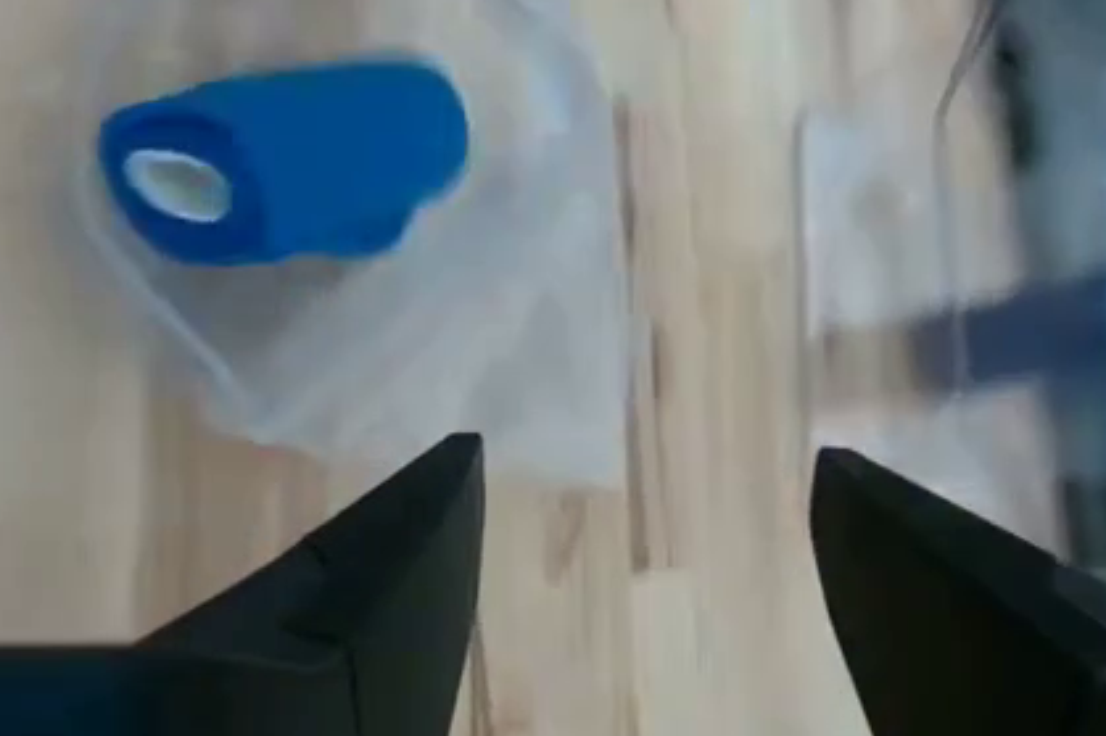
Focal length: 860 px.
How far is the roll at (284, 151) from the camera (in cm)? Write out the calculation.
Real size: about 4.4 cm
Endpoints: (274, 71), (298, 254)
Apparent size = sqrt((298 - 274)^2 + (254 - 71)^2) = 185 px
Distance = focal length * real size / apparent size = 860 * 4.4 / 185 = 20.5 cm
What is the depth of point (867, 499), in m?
0.089
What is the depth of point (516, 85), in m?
0.334
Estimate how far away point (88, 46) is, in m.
0.241
